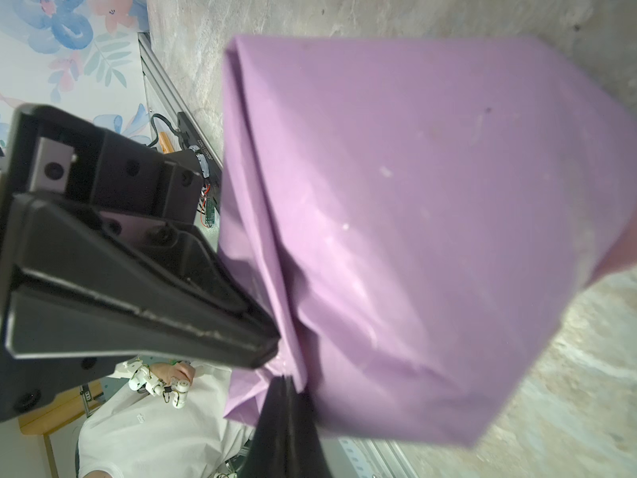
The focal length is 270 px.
How far into the scene is the spot at (314,360), counting from the camera? 70 mm
How far into the scene is the spot at (165,222), counting from the camera? 110 mm
How far into the scene is the spot at (588,313), counting from the camera? 142 mm
How far into the scene is the spot at (596,24), counting from the camera? 111 mm
How far into the scene is the spot at (591,30), counting from the camera? 112 mm
How far into the scene is the spot at (20,161), counting from the camera? 79 mm
Find out if the spot at (338,459) is farther than 200 mm from the camera Yep
Tell me the distance between the spot at (314,360) and the spot at (338,459). 433 mm
